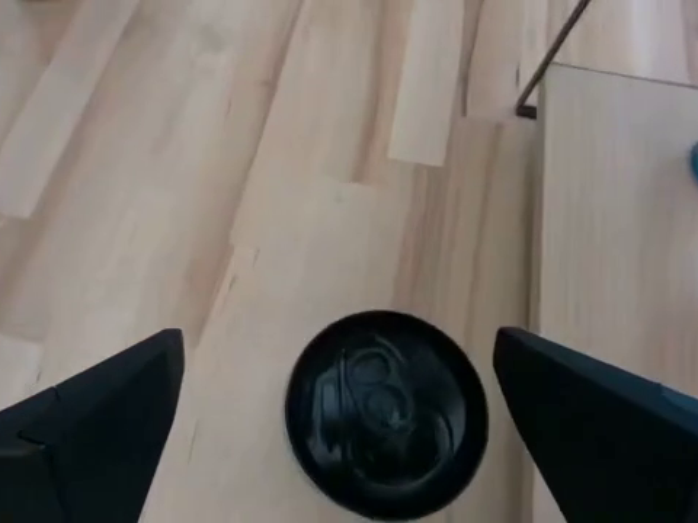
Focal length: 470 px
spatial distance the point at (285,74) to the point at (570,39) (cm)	24.1
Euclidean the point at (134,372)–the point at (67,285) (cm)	25.3
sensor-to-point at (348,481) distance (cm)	12.1
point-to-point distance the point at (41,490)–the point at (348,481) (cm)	8.3
